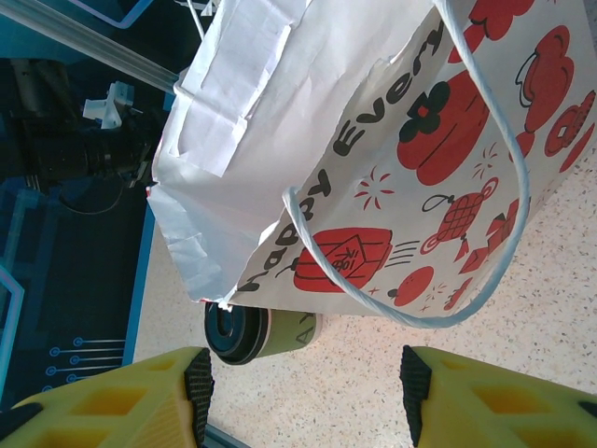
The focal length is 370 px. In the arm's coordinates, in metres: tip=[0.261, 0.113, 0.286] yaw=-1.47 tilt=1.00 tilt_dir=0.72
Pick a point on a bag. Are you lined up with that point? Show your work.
Bag: at (392, 168)
Spot straight below the gripper: (539, 346)
Error right in the picture: about -0.010 m
Error up in the picture: about 0.085 m
Picture right, in the arm's axes = (cos(yaw), sin(yaw)) = (cos(-1.47), sin(-1.47)) = (0.101, -0.995)
Picture up, in the arm's axes = (-sin(yaw), cos(yaw)) = (0.995, 0.101)
Move = error right * picture right + error up * picture up = -0.010 * (0.101, -0.995) + 0.085 * (0.995, 0.101) = (0.084, 0.019) m
New position = tip + move = (0.261, 0.113) + (0.084, 0.019) = (0.345, 0.132) m
Distance to move = sqrt(0.084^2 + 0.019^2) = 0.086 m
Lined up (within 0.02 m)? 0.086 >= 0.02, so no
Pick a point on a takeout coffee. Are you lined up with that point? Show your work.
Takeout coffee: at (281, 330)
Spot straight below the gripper: (539, 346)
Error right in the picture: about -0.214 m
Error up in the picture: about 0.016 m
Picture right, in the arm's axes = (cos(yaw), sin(yaw)) = (cos(-1.47), sin(-1.47)) = (0.101, -0.995)
Picture up, in the arm's axes = (-sin(yaw), cos(yaw)) = (0.995, 0.101)
Move = error right * picture right + error up * picture up = -0.214 * (0.101, -0.995) + 0.016 * (0.995, 0.101) = (-0.006, 0.215) m
New position = tip + move = (0.261, 0.113) + (-0.006, 0.215) = (0.255, 0.328) m
Distance to move = sqrt((-0.006)^2 + 0.215^2) = 0.215 m
Lined up (within 0.02 m)? 0.215 >= 0.02, so no
